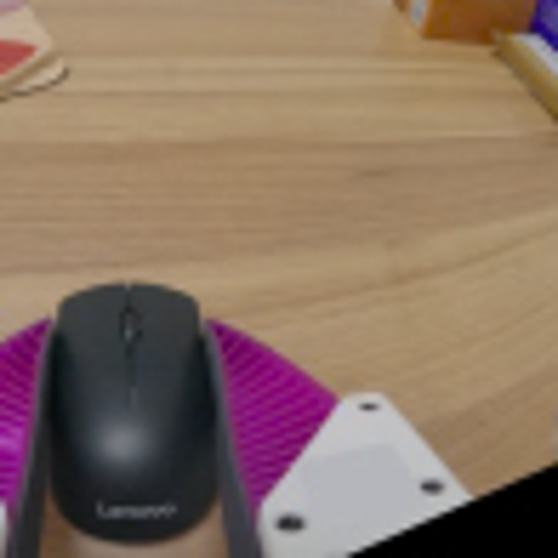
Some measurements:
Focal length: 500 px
Between the spot at (x=2, y=333) and the spot at (x=475, y=190), the one that comes first in depth is the spot at (x=2, y=333).
From the viewpoint, the spot at (x=532, y=99) is farther than the spot at (x=435, y=372) by approximately 0.172 m.
The distance between the lens and the spot at (x=304, y=367) is 0.219 m.
Measured from the camera, the farther of the spot at (x=543, y=25) and the spot at (x=71, y=8) is the spot at (x=543, y=25).
The vector from the spot at (x=543, y=25) to the spot at (x=304, y=367) has a length of 0.472 m.
The spot at (x=475, y=190) and the spot at (x=435, y=372) are 0.137 m apart.
Between the spot at (x=71, y=8) and the spot at (x=532, y=99), the distance is 0.423 m.
